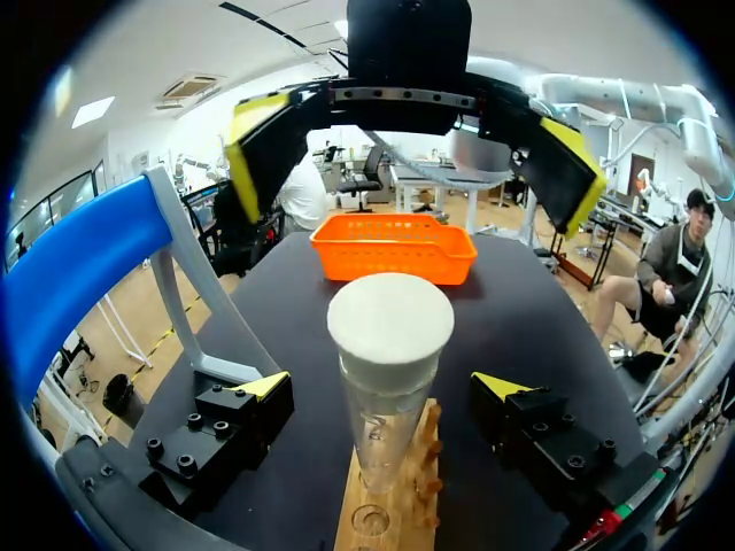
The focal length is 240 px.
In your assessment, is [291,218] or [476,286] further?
[291,218]

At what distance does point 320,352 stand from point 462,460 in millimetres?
222

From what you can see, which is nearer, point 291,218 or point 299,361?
point 299,361

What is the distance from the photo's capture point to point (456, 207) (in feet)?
11.578

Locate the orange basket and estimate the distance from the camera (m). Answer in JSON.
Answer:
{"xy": [396, 247], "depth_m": 0.392}

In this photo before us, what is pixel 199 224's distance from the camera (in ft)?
3.614

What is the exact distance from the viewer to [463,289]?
0.427 metres

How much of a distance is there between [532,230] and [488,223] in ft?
3.329

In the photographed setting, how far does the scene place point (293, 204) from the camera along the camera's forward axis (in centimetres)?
159.6

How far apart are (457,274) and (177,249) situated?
408 mm

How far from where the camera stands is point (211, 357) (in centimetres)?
27.8

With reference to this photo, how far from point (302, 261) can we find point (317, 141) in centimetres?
501.3

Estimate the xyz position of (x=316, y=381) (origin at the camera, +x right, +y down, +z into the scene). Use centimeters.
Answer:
(-7.7, 11.6, 27.6)

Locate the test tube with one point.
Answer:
(384, 442)

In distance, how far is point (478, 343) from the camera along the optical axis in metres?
0.316

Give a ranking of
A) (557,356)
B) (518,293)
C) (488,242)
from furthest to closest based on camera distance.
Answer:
(488,242)
(518,293)
(557,356)

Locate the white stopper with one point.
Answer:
[392,320]

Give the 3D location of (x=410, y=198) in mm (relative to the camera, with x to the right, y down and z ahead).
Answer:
(234, -663, 1723)

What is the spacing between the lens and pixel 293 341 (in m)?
0.333

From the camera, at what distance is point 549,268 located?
1.894 metres
